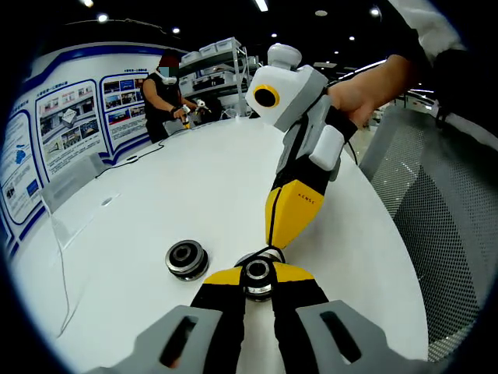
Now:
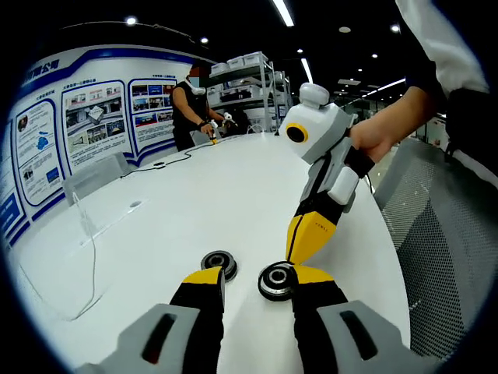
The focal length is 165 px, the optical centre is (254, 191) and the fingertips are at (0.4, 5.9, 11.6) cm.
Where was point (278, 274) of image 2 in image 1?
[257, 267]
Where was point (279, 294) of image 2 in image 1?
[258, 294]
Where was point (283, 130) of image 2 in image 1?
[251, 94]
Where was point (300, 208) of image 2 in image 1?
[277, 180]
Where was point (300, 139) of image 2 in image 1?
[271, 102]
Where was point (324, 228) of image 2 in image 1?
[310, 200]
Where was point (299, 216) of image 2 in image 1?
[277, 188]
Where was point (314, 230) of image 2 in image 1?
[298, 202]
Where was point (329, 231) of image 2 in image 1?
[316, 203]
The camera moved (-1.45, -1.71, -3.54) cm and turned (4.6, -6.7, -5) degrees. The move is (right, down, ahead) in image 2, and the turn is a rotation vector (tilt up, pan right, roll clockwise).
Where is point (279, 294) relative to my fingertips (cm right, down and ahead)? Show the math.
Match in image 1: (258, 294)
Lens distortion: too large to triangulate
Estimated depth ~ 13.8 cm
Right of the camera ~ 2.5 cm
Down from the camera ~ 10.1 cm
From the fingertips = (right, down, depth) - fingertips = (2.5, 10.1, 13.8) - (0.4, 5.9, 11.6) = (2.1, 4.2, 2.2) cm
Between the fingers? no
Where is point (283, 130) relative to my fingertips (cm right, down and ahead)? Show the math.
Match in image 1: (251, 94)
Lens distortion: too large to triangulate
Estimated depth ~ 18.4 cm
Right of the camera ~ 3.4 cm
Down from the camera ~ -7.2 cm
From the fingertips = (right, down, depth) - fingertips = (3.4, -7.2, 18.4) - (0.4, 5.9, 11.6) = (3.0, -13.1, 6.8) cm
Between the fingers? no
